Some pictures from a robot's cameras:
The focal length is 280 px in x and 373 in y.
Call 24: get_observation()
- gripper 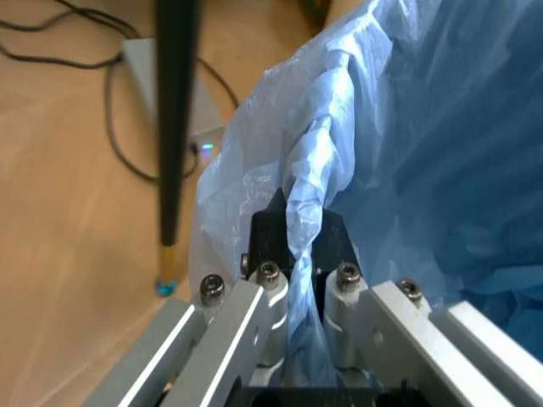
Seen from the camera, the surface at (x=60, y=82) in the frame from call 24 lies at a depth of 57 centimeters.
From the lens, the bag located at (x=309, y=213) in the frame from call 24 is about 9 centimeters away.
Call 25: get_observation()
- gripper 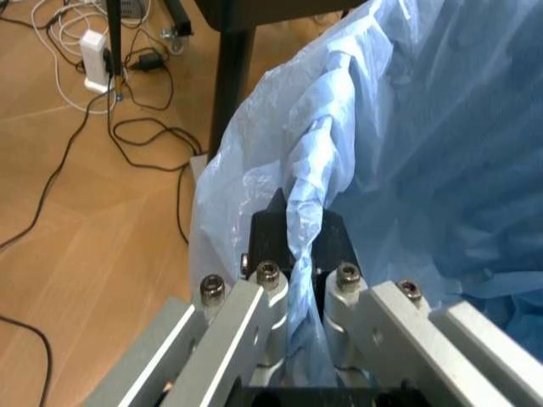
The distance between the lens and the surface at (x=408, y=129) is 18 centimeters.
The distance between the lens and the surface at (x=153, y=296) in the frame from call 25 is 83 centimeters.
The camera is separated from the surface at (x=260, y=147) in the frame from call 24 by 14 centimeters.
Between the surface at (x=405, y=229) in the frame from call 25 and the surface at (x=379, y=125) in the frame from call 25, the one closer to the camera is the surface at (x=379, y=125) in the frame from call 25.
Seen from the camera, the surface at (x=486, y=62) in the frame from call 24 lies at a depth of 15 centimeters.
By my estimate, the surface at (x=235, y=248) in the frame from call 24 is 13 centimeters from the camera.
